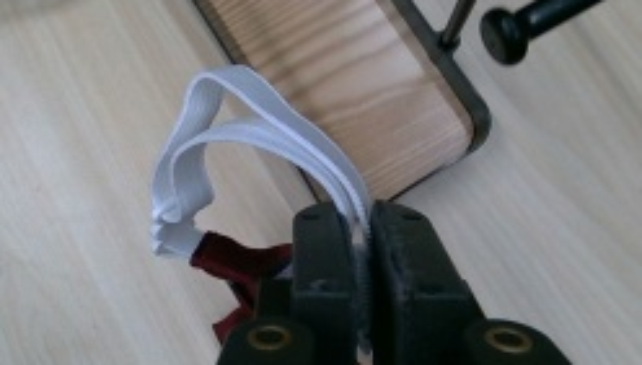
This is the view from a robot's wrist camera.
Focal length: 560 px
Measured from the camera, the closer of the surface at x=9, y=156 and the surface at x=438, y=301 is the surface at x=438, y=301.
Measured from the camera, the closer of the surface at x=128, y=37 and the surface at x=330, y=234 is the surface at x=330, y=234.
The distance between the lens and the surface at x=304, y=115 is 30.4 cm.
